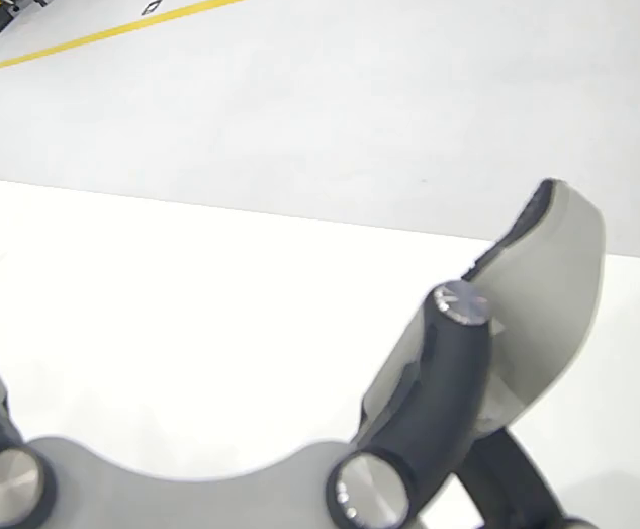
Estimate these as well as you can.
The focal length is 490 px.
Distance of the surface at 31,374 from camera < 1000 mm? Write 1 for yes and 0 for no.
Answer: 1
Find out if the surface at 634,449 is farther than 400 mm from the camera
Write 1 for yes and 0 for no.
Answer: 0
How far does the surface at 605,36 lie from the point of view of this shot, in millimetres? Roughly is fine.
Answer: 1147
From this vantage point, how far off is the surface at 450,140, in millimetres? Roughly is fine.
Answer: 1177
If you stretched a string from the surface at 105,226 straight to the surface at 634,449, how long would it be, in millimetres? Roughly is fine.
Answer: 442
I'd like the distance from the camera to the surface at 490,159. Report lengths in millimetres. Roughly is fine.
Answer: 1115
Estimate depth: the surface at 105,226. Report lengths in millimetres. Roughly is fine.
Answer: 480
